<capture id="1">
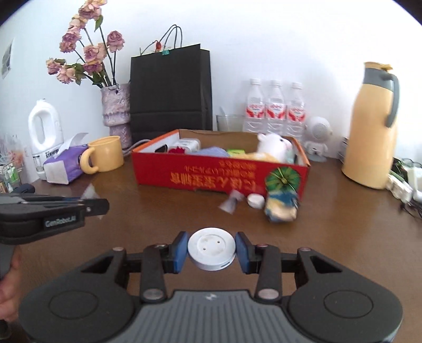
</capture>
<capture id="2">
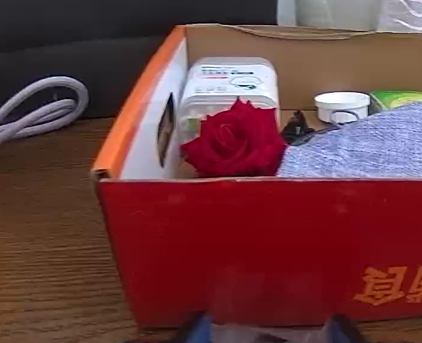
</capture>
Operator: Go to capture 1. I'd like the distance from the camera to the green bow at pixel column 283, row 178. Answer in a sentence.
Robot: I'd say 30.4 cm.
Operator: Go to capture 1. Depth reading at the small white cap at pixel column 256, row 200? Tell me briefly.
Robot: About 31.5 cm from the camera.
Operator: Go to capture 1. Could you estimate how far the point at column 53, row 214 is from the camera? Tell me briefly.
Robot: Approximately 10.1 cm.
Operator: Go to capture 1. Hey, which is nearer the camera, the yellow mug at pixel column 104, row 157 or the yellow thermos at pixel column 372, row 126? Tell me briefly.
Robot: Going with the yellow thermos.
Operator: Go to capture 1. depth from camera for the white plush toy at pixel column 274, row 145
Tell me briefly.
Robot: About 34.3 cm from the camera.
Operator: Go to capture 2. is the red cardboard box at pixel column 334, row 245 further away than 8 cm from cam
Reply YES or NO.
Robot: YES
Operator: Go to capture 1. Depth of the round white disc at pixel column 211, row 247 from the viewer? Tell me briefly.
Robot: Depth: 12.9 cm.
